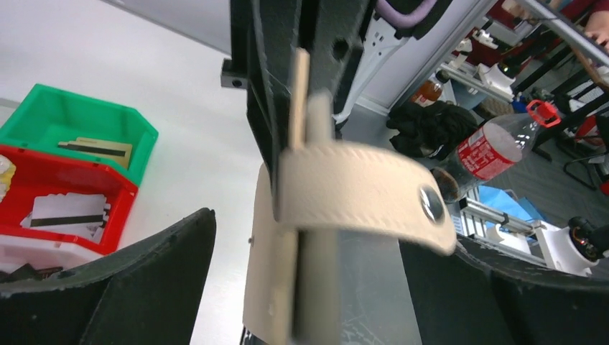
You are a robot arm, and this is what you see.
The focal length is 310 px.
closer: the spot at pixel [465, 54] or the spot at pixel [583, 184]: The spot at pixel [465, 54].
distance from the spot at pixel [285, 93] to the spot at pixel [369, 75]: 0.5 metres.
far object the spot at pixel [574, 203] vs the spot at pixel [500, 202]: The spot at pixel [574, 203].
3D dist the spot at pixel [500, 202] to the spot at pixel [574, 203]: 1.6 metres.
est. distance the spot at pixel [515, 152] to the spot at pixel [465, 54]: 0.8 metres.
camera range to the spot at pixel [369, 75]: 0.6 metres.
the spot at pixel [515, 152] or the spot at pixel [285, 93] in front: The spot at pixel [285, 93].
